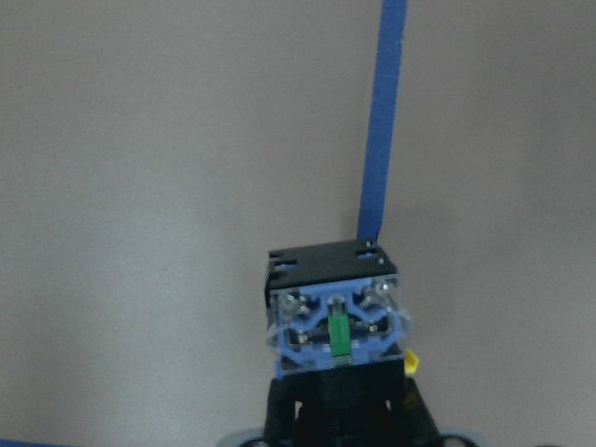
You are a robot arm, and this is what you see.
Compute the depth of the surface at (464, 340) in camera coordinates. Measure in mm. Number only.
201
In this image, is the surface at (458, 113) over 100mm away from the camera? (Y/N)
Y.
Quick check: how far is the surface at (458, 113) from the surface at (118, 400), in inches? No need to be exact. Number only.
7
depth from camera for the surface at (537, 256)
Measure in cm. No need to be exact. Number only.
20
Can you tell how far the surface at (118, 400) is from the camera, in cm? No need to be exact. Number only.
21
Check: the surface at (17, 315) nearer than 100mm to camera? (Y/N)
N.
